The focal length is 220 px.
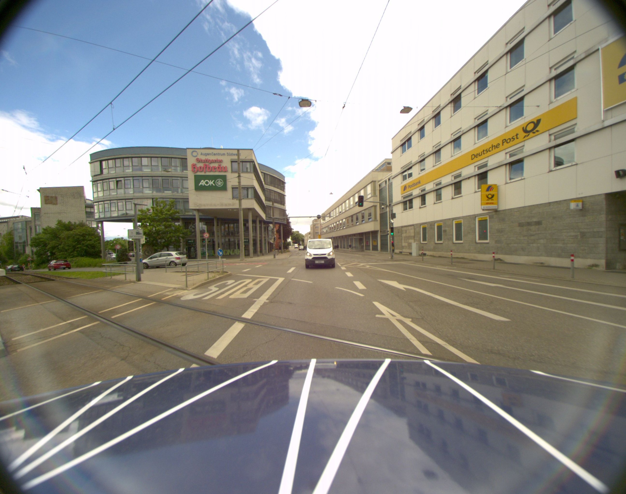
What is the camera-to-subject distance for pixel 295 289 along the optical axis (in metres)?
8.33

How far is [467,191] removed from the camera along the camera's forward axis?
668 inches

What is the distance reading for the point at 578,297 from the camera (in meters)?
6.29

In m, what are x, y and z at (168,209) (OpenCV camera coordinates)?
(-20.04, -5.52, 30.28)

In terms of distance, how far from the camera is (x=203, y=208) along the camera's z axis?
2846 cm

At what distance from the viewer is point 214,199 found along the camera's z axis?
28.6 metres

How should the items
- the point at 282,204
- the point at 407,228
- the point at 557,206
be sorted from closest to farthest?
the point at 557,206 < the point at 407,228 < the point at 282,204

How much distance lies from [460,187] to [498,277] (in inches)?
468

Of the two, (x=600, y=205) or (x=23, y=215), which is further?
(x=23, y=215)

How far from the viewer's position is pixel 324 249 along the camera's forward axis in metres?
15.2

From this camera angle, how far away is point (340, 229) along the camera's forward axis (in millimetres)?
58370

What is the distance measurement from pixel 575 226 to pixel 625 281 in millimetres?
3815

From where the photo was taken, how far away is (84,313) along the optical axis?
20.6 ft

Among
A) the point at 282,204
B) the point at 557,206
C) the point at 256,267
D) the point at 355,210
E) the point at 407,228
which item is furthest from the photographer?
the point at 282,204

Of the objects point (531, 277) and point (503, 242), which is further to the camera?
point (503, 242)

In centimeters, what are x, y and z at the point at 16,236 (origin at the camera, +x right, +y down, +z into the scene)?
(-9707, -429, 7163)

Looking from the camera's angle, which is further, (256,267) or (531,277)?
(256,267)

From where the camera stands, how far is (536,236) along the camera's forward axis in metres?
12.4

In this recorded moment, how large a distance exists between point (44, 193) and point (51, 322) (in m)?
68.0

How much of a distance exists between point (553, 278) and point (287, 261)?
1907cm

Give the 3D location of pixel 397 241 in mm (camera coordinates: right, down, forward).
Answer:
(10682, -971, 28155)

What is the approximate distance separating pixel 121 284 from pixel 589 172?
23709 mm

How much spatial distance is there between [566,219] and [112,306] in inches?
778
